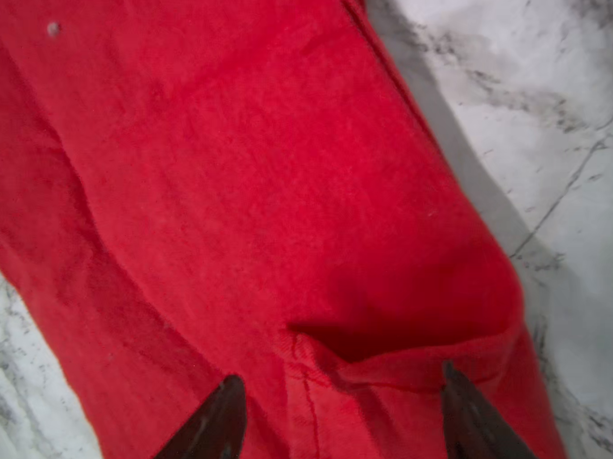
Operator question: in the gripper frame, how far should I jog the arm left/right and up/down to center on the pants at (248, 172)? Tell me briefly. Go 4 centimetres left and 5 centimetres up.
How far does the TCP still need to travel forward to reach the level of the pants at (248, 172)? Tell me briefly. 6 centimetres ahead.
